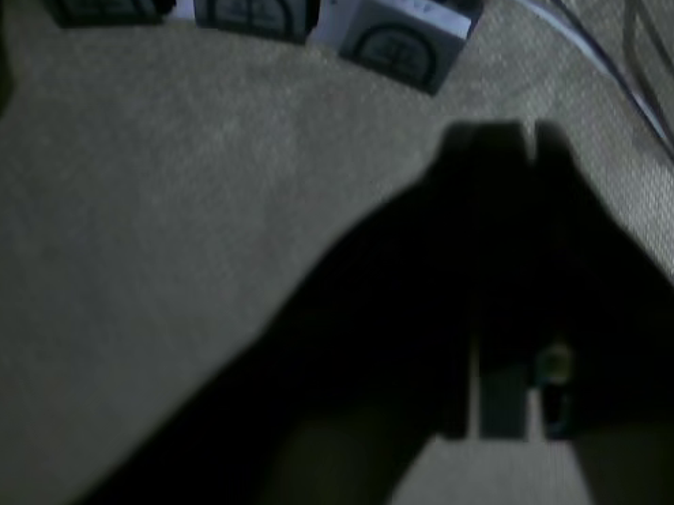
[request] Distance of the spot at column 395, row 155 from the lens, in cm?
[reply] I'd estimate 69.3 cm.
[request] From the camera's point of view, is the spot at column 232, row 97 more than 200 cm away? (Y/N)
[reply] N
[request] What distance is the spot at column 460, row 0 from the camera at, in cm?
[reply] Estimated at 56.1 cm.
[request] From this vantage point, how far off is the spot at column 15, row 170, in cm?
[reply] 79.5 cm, roughly.
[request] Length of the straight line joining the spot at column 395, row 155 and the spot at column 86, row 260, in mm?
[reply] That's roughly 371 mm.
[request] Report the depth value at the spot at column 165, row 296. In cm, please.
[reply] It's roughly 88.3 cm from the lens.
